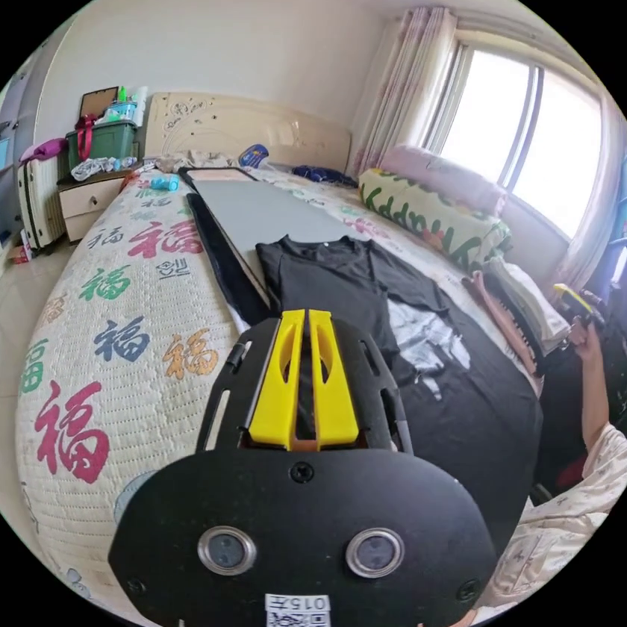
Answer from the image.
The point at [251, 145] or the point at [159, 416], which one's closer?
Answer:
the point at [159, 416]
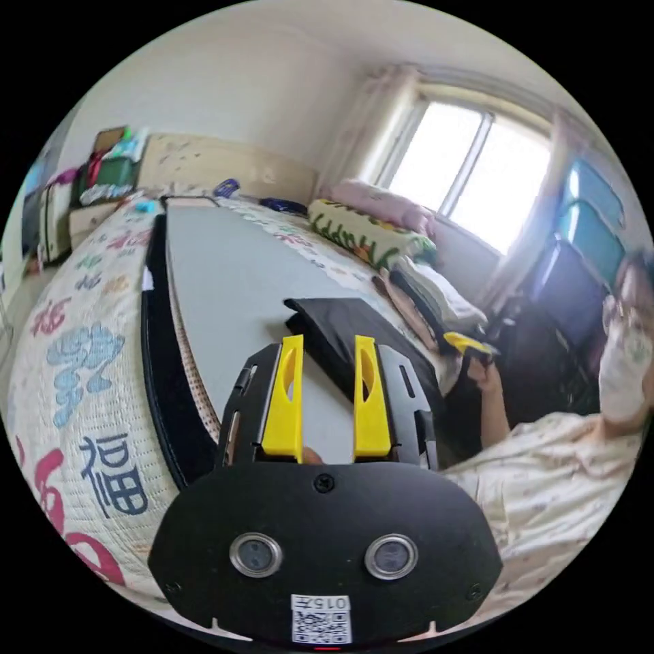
The point at [176, 259] or the point at [244, 342], which one's closer?
Answer:
the point at [244, 342]
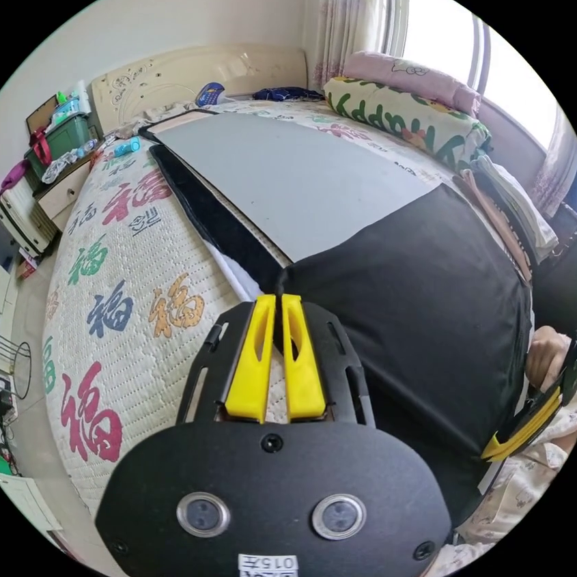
The point at [369, 233] or the point at [190, 136], which one's closer?
Answer:
the point at [369, 233]
